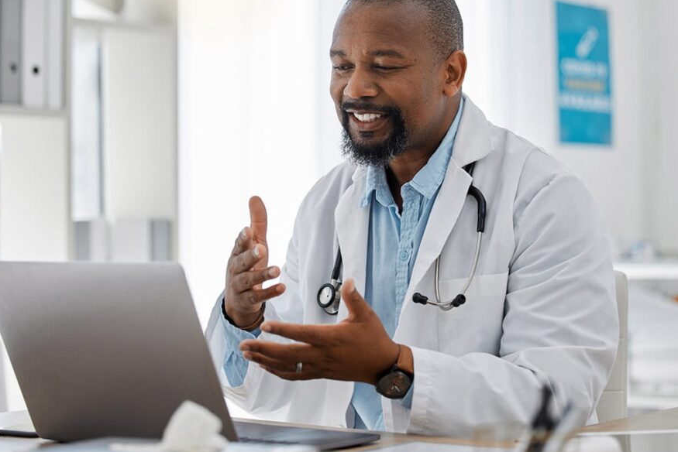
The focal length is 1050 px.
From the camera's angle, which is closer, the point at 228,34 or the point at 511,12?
the point at 228,34

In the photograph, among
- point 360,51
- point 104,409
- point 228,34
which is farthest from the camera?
point 228,34

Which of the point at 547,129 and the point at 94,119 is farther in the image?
the point at 547,129

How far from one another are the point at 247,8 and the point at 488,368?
195cm

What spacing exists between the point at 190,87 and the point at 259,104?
23cm

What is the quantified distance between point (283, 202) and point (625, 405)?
166cm

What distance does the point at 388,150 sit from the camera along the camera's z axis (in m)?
1.83

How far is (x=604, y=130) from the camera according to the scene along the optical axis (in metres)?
5.37

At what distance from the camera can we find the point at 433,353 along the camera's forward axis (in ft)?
4.63

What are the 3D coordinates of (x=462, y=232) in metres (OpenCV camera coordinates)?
(0.21, 0.01, 1.74)

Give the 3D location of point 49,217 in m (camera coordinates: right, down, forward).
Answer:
(-0.73, -0.02, 2.64)

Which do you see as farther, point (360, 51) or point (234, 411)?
point (234, 411)

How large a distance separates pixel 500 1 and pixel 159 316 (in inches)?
128

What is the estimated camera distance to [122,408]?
1.14m

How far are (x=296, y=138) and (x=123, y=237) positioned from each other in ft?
2.09

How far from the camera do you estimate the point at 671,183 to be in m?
5.48

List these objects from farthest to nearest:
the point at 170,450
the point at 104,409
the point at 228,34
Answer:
the point at 228,34
the point at 104,409
the point at 170,450

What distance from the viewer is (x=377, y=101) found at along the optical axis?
182 cm

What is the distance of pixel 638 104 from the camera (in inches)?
218

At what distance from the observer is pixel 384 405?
1630 mm

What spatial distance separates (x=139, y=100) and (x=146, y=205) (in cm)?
31

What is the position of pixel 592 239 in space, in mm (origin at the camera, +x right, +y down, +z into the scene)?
(408, 22, 1681)

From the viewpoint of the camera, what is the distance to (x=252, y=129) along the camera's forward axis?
3.18 meters
